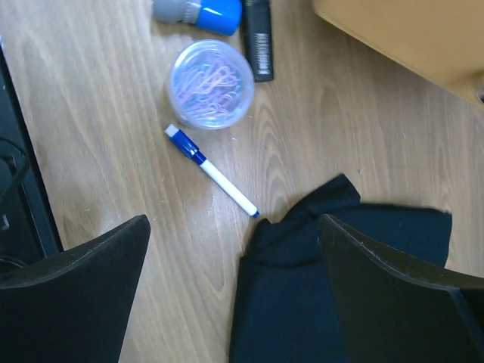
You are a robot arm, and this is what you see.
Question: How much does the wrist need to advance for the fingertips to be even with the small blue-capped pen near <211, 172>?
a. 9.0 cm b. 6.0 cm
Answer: a

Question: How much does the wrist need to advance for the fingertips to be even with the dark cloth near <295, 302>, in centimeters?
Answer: 1.5 cm

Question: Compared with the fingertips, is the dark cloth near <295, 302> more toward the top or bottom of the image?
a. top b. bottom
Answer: b

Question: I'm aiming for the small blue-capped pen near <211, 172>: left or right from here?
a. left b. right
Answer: a

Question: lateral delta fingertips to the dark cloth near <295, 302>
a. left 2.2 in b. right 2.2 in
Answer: b

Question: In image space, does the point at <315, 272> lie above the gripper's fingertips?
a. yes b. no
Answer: b

